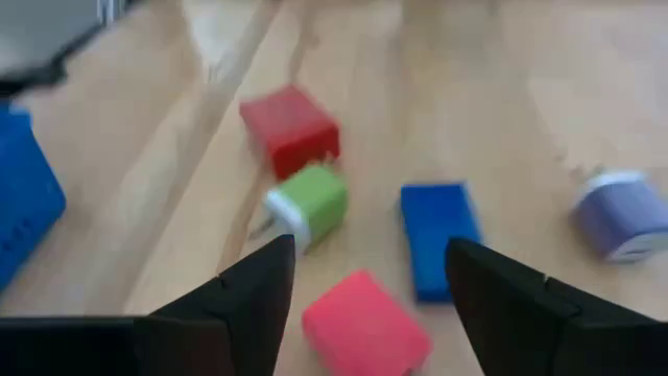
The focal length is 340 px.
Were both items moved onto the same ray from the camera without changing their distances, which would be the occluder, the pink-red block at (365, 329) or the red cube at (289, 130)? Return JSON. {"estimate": "the pink-red block"}
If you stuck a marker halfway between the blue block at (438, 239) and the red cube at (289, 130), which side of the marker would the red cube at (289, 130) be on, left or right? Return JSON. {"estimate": "left"}
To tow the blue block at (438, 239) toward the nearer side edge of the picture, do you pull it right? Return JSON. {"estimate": "yes"}
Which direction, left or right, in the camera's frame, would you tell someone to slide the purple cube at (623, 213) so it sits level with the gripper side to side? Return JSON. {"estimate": "left"}
